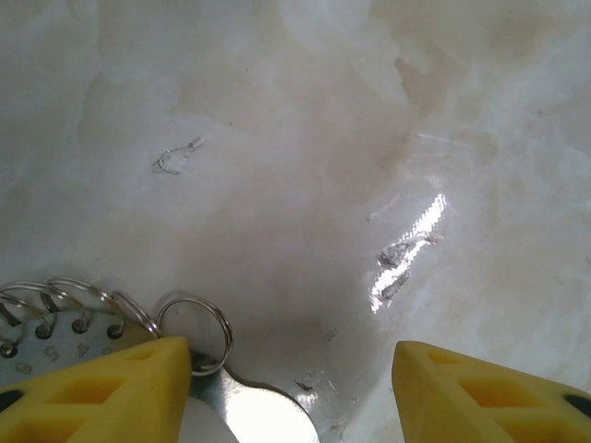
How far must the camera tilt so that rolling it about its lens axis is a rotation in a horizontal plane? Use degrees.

9°

